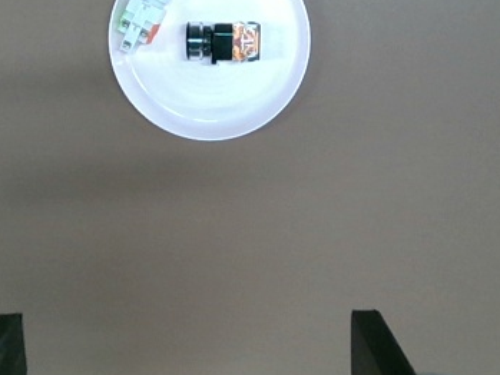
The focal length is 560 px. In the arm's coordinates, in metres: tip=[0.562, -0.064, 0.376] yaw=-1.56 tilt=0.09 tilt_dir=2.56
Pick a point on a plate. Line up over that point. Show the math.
Plate: pixel (199, 100)
Spot straight below the gripper: (228, 108)
Gap right in the picture ≈ -0.027 m
Gap up in the picture ≈ 0.008 m
Picture right, in the arm's axes = (cos(yaw), sin(yaw)) = (cos(-1.56), sin(-1.56)) = (0.011, -1.000)
Picture up, in the arm's axes = (-sin(yaw), cos(yaw)) = (1.000, 0.011)
Move = gap right × picture right + gap up × picture up = -0.027 × (0.011, -1.000) + 0.008 × (1.000, 0.011) = (0.008, 0.027) m
Goal = tip + move = (0.562, -0.064) + (0.008, 0.027) = (0.570, -0.037) m
Distance to move = √(0.008² + 0.027²) = 0.028 m
Lined up to begin with (within 0.02 m)? 0.028 ≥ 0.02, so no
